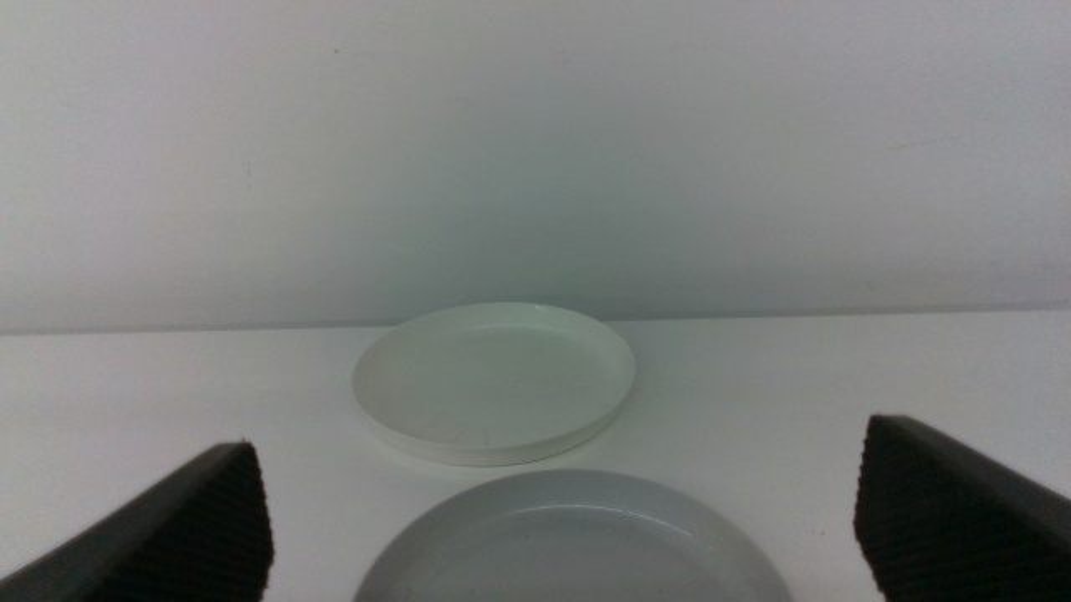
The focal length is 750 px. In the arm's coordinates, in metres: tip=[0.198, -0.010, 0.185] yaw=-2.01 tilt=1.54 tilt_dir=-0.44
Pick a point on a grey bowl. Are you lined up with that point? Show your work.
Grey bowl: pixel (569, 539)
Where the gripper would land if lowered straight down: below the picture
Error right in the picture ~ 0.011 m
Error up in the picture ~ 0.201 m
Picture right, in the arm's axes = (cos(yaw), sin(yaw)) = (cos(-2.01), sin(-2.01)) = (-0.425, -0.905)
Picture up, in the arm's axes = (-sin(yaw), cos(yaw)) = (0.905, -0.425)
Move = error right * picture right + error up * picture up = 0.011 * (-0.425, -0.905) + 0.201 * (0.905, -0.425) = (0.177, -0.095) m
Target = tip + move = (0.198, -0.010) + (0.177, -0.095) = (0.375, -0.105) m
Distance to move = sqrt(0.177**2 + (-0.095)**2) = 0.201 m
Lined up (within 0.02 m)? 0.201 >= 0.02, so no
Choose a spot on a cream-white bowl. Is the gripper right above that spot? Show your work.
Cream-white bowl: pixel (496, 402)
Where the gripper would land if lowered straight down: below the picture
Error right in the picture ~ -0.033 m
Error up in the picture ~ 0.335 m
Picture right, in the arm's axes = (cos(yaw), sin(yaw)) = (cos(-2.01), sin(-2.01)) = (-0.425, -0.905)
Picture up, in the arm's axes = (-sin(yaw), cos(yaw)) = (0.905, -0.425)
Move = error right * picture right + error up * picture up = -0.033 * (-0.425, -0.905) + 0.335 * (0.905, -0.425) = (0.317, -0.113) m
Target = tip + move = (0.198, -0.010) + (0.317, -0.113) = (0.515, -0.123) m
Distance to move = sqrt(0.317**2 + (-0.113)**2) = 0.337 m
Lined up (within 0.02 m)? 0.337 >= 0.02, so no
